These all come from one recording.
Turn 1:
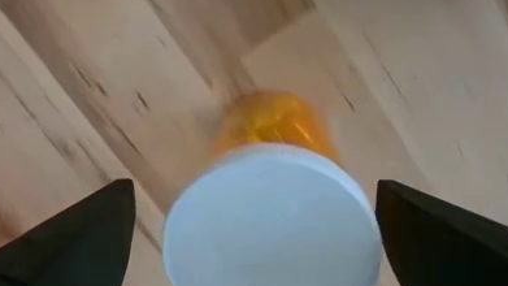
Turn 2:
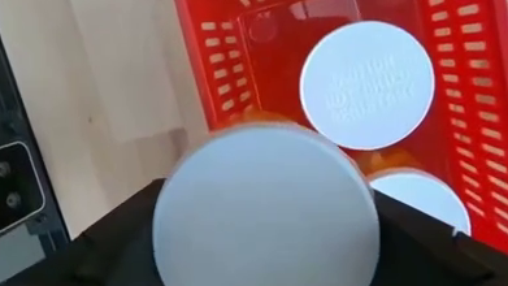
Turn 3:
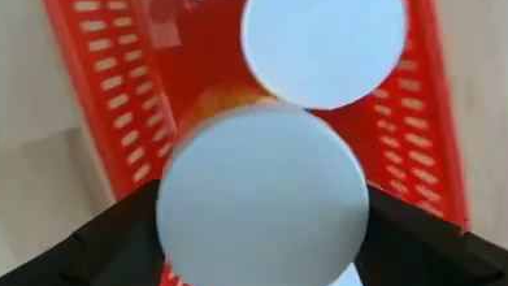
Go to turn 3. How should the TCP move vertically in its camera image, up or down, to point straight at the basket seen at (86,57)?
up
